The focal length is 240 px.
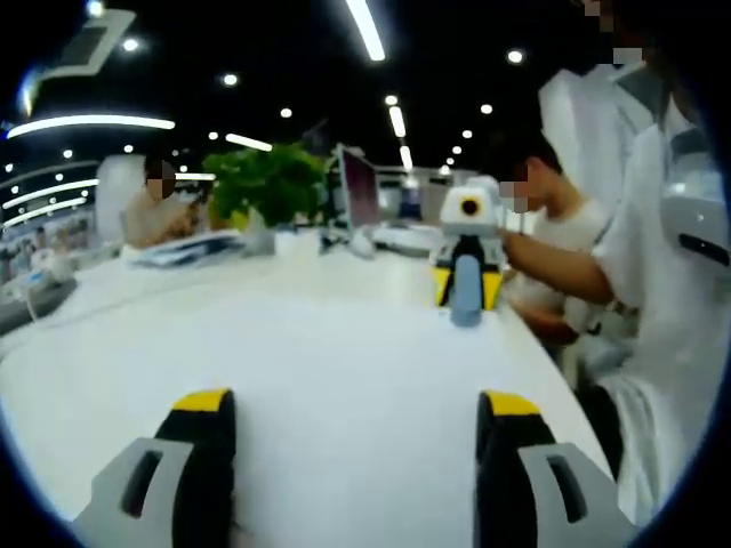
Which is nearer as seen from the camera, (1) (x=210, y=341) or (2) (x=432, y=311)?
(1) (x=210, y=341)

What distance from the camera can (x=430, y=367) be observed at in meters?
0.153

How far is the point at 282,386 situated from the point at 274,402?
0.014 m

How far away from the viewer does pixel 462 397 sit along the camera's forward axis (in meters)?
0.122

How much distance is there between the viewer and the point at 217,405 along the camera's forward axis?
78 millimetres

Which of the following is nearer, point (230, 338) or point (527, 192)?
point (230, 338)

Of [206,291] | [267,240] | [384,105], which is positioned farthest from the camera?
[384,105]

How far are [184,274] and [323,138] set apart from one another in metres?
1.839

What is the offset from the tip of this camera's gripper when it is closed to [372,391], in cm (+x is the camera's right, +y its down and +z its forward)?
(0.7, 1.2, 0.6)

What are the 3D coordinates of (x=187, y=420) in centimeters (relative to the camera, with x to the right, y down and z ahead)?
(-6.7, 5.2, 6.2)

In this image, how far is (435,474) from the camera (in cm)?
7.5

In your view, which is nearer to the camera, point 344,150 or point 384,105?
point 344,150

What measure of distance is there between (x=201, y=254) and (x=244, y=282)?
0.773 ft

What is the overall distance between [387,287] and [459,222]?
12.8 centimetres

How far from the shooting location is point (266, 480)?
69 millimetres

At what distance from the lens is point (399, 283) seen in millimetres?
328

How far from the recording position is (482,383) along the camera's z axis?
5.19 inches

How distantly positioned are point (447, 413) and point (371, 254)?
1.276 ft

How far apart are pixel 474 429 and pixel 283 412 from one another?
9.9 cm

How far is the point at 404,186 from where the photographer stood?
554.4 centimetres

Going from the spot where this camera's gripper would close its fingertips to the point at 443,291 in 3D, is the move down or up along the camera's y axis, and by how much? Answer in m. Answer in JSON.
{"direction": "up", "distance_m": 0.041}

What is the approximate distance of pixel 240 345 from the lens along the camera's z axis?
0.549 ft

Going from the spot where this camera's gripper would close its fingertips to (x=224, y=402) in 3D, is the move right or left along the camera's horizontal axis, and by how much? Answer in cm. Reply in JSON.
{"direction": "left", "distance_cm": 5.9}

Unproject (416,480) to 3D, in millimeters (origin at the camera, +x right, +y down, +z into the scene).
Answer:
(21, 81, 74)

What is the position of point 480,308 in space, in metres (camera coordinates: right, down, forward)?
(0.095, 0.022, 0.184)

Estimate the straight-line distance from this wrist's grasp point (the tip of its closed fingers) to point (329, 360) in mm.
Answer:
42

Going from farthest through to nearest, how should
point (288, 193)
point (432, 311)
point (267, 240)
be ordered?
point (267, 240) → point (288, 193) → point (432, 311)
